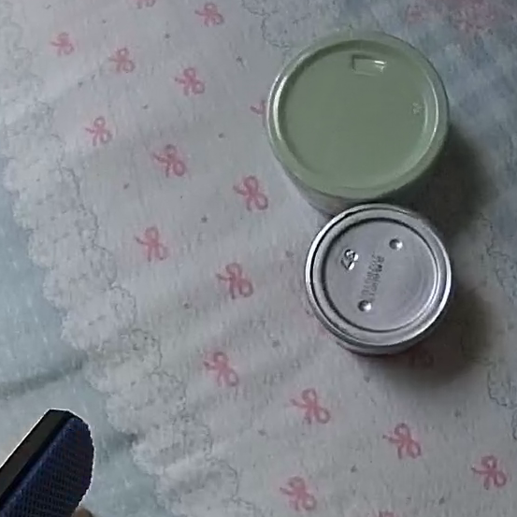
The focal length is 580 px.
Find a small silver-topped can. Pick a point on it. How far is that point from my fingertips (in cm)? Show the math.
Where the fingertips would meet: at (336, 406), depth ≈ 13.1 cm
Small silver-topped can: at (380, 263), depth ≈ 20.3 cm
Forward = object depth - fingertip depth = 20.3 - 13.1 = 7.2 cm
Right of the fingertips ≈ 1.5 cm
Down from the fingertips ≈ -3.2 cm
Total distance = √(forward² + right² + down²) = √(7.2² + 1.5² + (-3.2)²) = 8.0 cm
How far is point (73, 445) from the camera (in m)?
0.10
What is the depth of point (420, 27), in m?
0.25
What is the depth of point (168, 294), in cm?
23.6
